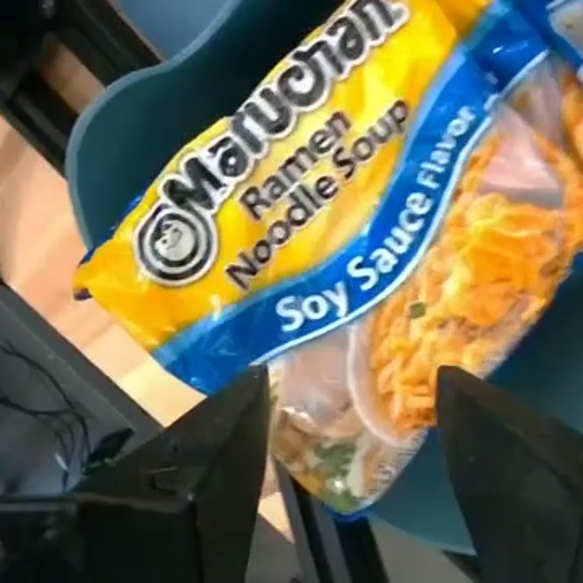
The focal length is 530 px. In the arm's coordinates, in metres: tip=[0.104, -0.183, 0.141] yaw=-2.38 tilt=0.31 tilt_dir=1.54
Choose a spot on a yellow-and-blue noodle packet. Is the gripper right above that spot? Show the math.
Yellow-and-blue noodle packet: at (342, 248)
Going straight down, the gripper lands at: (377, 284)
Gap right in the image ~ -0.011 m
Gap up in the image ~ 0.008 m
Image right, in the arm's axes = (cos(yaw), sin(yaw)) = (cos(-2.38), sin(-2.38)) = (-0.724, -0.690)
Image up, in the arm's axes = (-sin(yaw), cos(yaw)) = (0.690, -0.724)
Move = gap right * image right + gap up * image up = -0.011 * (-0.724, -0.690) + 0.008 * (0.690, -0.724) = (0.013, 0.002) m
Goal = tip + move = (0.104, -0.183) + (0.013, 0.002) = (0.117, -0.181) m
Length of the move = sqrt(0.013**2 + 0.002**2) = 0.013 m
Lined up (within 0.02 m)? 0.013 < 0.02, so yes
